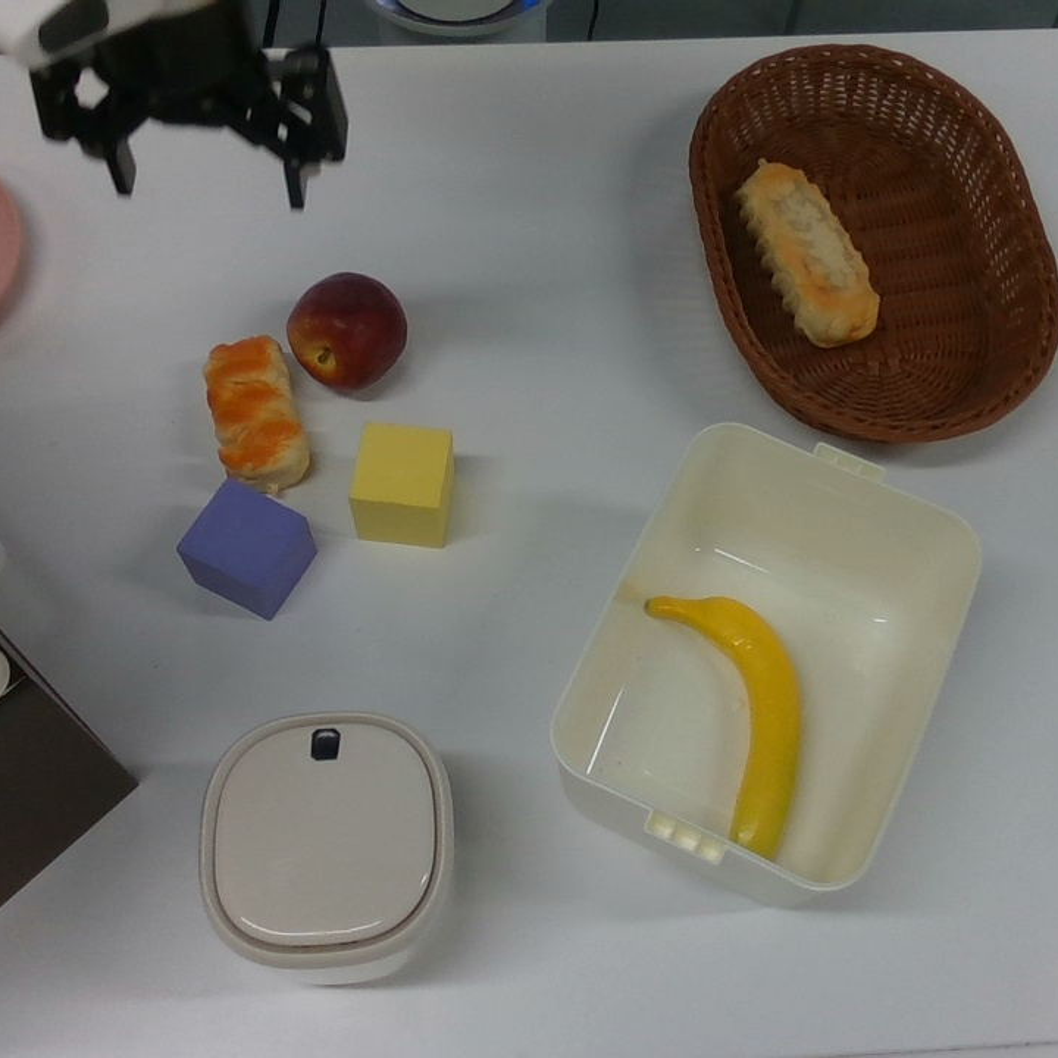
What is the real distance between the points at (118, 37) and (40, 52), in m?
0.053
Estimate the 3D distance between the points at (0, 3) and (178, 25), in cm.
7.7
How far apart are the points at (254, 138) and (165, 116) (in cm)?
4.5
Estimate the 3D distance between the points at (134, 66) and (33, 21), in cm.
7.5
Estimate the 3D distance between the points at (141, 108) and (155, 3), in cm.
10.0
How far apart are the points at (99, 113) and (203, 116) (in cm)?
7.4
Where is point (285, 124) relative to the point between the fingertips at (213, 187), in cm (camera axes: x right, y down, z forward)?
4.8, -2.3, -3.8
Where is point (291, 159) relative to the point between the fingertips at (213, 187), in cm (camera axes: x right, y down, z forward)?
5.2, -0.3, -4.3
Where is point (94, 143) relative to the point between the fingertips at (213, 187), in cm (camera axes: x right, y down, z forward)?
-4.9, -1.0, -4.9
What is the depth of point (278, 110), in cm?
67.4
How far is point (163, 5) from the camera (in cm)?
55.1
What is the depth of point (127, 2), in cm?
54.0
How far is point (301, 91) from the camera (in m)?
0.635
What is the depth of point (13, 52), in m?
0.524
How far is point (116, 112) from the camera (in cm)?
65.4
